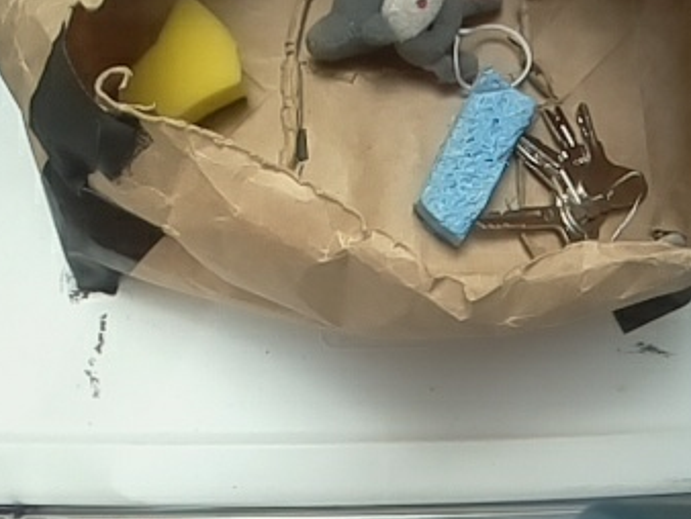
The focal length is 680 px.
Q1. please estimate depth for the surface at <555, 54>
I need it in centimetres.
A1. 32.7

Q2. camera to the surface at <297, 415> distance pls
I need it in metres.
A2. 0.292

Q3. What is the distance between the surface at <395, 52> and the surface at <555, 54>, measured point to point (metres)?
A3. 0.074

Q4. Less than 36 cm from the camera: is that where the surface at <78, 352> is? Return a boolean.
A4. True

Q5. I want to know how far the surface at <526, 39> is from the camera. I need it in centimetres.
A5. 32.5

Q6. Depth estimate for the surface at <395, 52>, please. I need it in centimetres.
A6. 32.5

